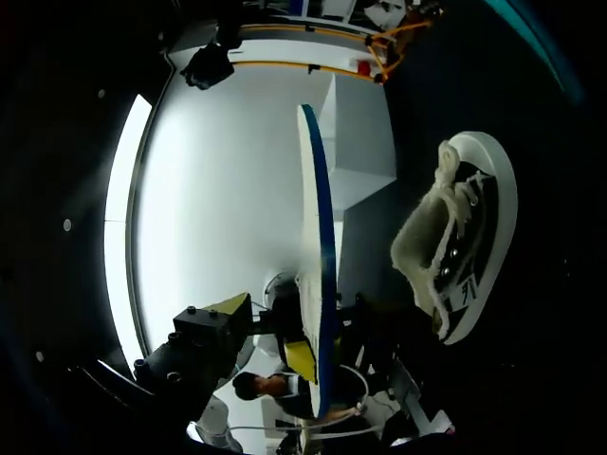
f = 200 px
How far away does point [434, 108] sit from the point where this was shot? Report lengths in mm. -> It's about 244 mm away.
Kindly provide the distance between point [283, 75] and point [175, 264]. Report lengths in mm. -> 2188 mm
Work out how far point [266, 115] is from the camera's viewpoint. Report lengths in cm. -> About 166.4 cm from the camera.
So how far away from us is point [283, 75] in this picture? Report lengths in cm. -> The camera is 170.5 cm from point [283, 75].
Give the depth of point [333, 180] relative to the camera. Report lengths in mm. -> I'd estimate 448 mm.
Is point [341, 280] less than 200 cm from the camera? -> Yes
